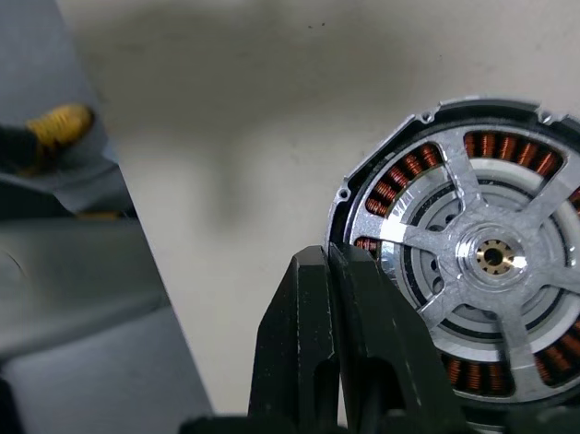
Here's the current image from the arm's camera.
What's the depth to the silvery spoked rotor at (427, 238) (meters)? 0.100 m
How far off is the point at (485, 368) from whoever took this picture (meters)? 0.096 m
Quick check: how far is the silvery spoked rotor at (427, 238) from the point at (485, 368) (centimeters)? 3.7 cm
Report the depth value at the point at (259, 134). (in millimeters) 145 mm
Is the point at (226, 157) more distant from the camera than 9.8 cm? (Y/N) Y
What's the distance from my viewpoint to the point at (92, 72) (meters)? 0.153 m
